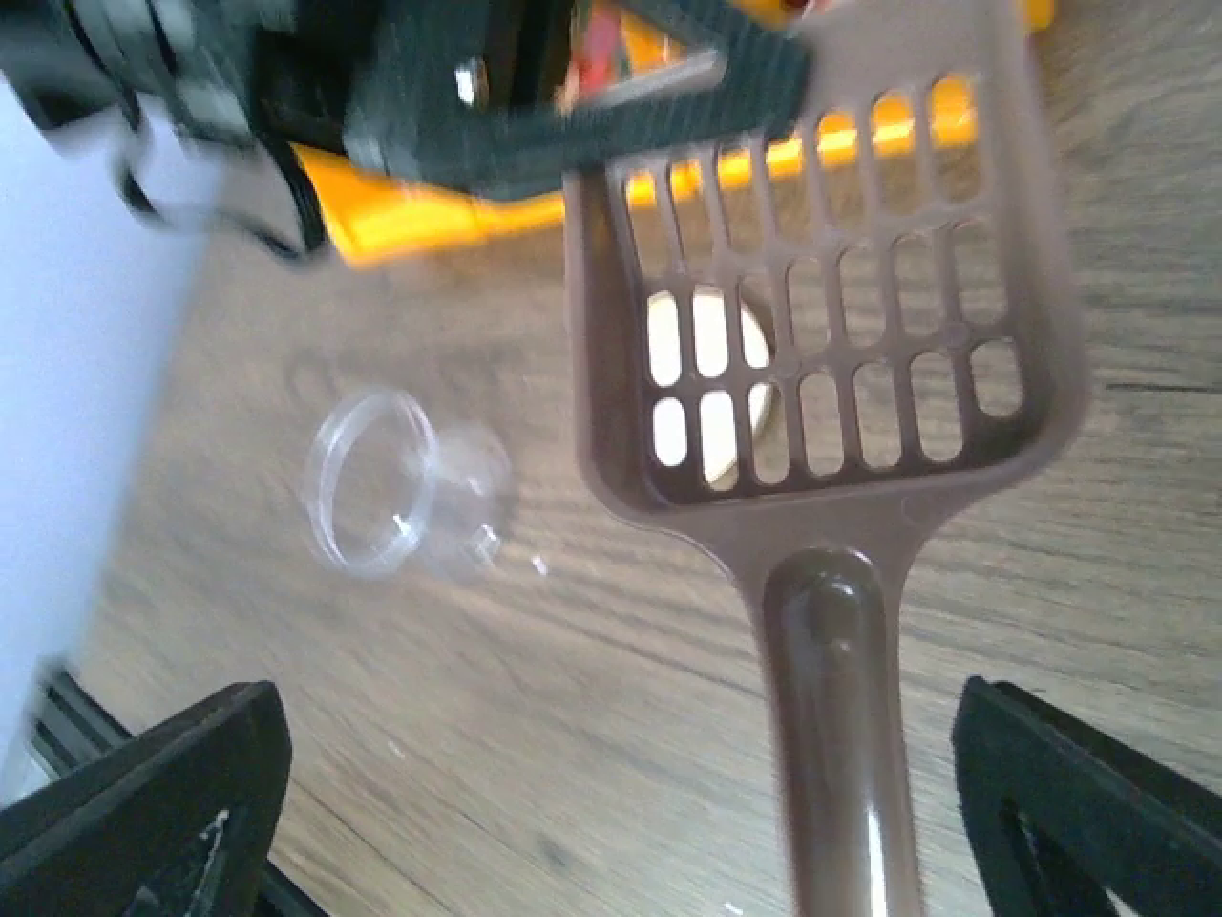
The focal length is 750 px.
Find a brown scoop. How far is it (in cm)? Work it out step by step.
Position in the image: (816, 549)
Opposite edges: (586, 477), (1065, 445)
Apparent size = √((1065 − 586)² + (477 − 445)²) = 480 px
True size ≈ 7.8 cm
Depth = focal length × true size ÷ apparent size = 750 × 7.8 ÷ 480 = 12.2 cm
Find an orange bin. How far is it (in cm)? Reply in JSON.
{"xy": [379, 218], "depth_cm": 41.2}
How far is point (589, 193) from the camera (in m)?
0.157
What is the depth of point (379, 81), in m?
0.142
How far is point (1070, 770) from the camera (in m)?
0.070
